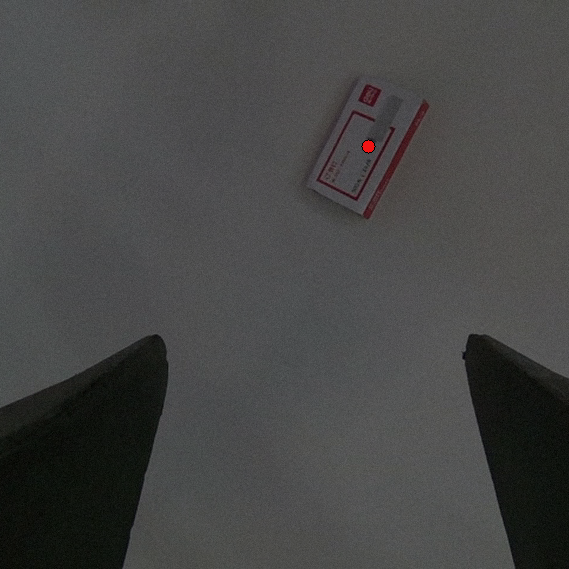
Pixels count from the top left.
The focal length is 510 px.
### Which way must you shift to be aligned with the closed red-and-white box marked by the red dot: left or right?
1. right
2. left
1

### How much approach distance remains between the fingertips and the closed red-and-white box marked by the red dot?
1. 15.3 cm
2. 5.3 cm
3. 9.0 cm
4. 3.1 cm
1

